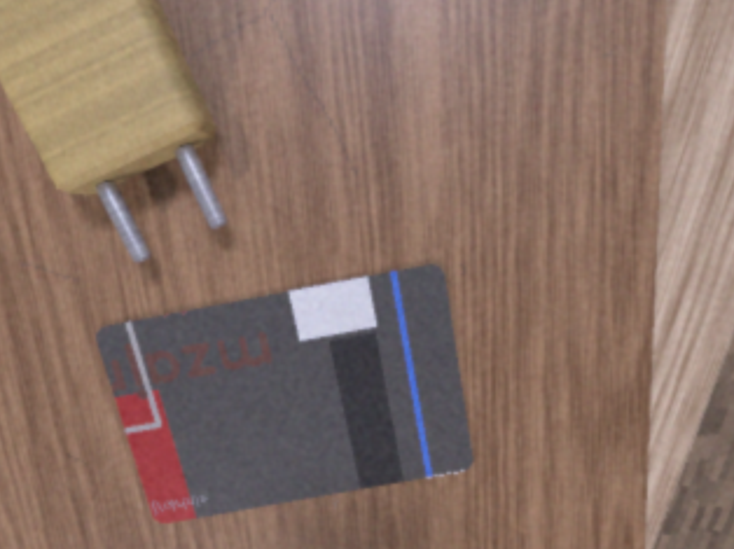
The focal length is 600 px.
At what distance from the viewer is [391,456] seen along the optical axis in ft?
0.489

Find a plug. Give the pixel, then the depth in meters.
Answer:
[99,80], 0.128 meters

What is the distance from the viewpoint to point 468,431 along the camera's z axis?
0.148 metres

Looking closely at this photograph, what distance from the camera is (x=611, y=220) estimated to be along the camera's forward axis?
5.70 inches

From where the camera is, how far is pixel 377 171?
0.474ft

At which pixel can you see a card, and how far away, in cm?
(291,393), 14.8 cm

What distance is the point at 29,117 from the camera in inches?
5.06

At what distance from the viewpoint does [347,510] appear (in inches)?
5.95

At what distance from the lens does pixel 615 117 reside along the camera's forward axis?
0.143 m
